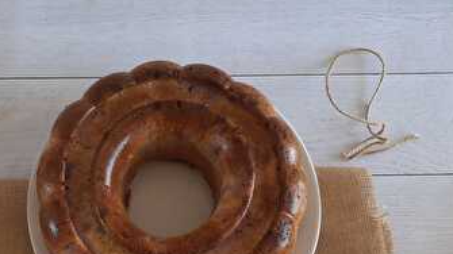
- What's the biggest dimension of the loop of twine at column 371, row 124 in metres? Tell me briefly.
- Roughly 0.110 m.
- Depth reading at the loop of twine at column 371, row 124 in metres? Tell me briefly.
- Estimated at 0.815 m.
